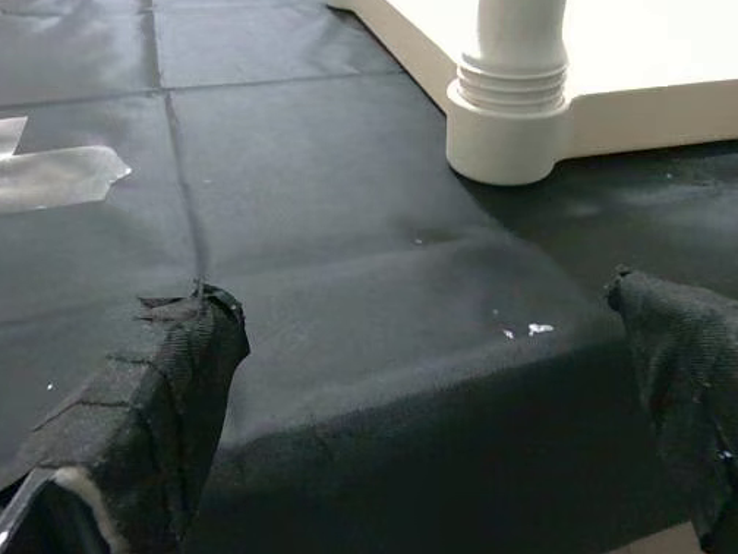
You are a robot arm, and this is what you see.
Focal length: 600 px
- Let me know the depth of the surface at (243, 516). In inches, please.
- Relative to the camera, the surface at (243, 516) sits at a depth of 6.5 in.
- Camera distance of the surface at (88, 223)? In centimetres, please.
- The depth of the surface at (88, 223) is 24.7 cm.
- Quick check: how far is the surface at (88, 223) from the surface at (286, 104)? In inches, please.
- The segment joining the surface at (88, 223) and the surface at (286, 104) has a length of 5.7 in.
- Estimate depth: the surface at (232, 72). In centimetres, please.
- From where the picture was taken, the surface at (232, 72) is about 39.0 cm away.
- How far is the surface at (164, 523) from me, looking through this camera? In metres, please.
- The z-distance from the camera to the surface at (164, 523) is 0.075 m.
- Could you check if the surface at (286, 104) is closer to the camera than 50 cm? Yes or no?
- Yes
